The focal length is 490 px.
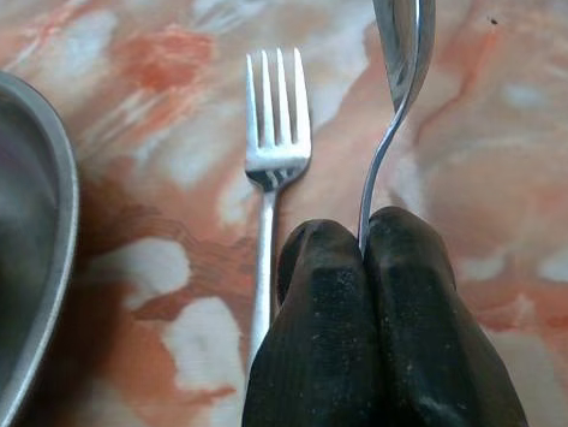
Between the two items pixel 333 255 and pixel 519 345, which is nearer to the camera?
pixel 333 255

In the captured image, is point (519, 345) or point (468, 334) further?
point (519, 345)

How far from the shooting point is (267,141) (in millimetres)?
177

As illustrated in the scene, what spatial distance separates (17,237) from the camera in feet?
0.539

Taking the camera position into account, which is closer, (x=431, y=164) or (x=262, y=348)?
(x=262, y=348)

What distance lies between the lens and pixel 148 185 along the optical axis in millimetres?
182

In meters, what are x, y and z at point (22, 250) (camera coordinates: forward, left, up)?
(0.163, 0.084, -0.012)

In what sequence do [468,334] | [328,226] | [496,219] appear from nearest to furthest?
[468,334], [328,226], [496,219]

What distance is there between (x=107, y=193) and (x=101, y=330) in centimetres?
5.4

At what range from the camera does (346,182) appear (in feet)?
0.530

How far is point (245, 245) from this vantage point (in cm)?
15.7

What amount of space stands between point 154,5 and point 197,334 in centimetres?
17.8

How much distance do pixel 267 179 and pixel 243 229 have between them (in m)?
0.019

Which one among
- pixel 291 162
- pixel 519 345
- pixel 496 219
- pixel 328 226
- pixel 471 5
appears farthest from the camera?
pixel 471 5

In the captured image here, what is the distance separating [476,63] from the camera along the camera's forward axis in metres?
0.178

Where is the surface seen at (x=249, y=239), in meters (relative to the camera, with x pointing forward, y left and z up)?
(0.158, 0.011, -0.009)

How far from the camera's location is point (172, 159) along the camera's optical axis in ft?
0.610

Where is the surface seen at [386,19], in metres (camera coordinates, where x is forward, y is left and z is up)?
(0.119, -0.026, 0.048)

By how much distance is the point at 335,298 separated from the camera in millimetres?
68

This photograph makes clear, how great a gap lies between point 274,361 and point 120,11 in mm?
238

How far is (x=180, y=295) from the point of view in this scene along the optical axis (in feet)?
0.504

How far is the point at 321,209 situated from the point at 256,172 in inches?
1.10

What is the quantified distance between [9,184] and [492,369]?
0.164 meters
